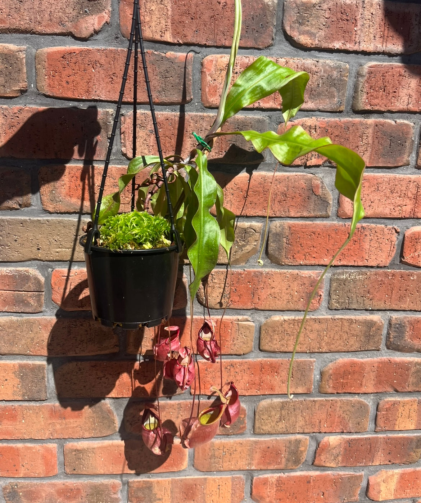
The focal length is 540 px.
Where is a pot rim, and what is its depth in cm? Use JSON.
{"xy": [128, 252], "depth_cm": 72.8}
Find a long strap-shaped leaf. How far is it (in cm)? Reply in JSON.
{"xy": [342, 182], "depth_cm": 68.4}
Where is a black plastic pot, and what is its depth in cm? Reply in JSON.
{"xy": [131, 286], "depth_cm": 75.1}
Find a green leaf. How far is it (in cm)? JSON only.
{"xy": [203, 227], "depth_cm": 74.6}
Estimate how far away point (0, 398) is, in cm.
96.0
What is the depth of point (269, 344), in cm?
98.0
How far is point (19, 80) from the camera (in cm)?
86.5
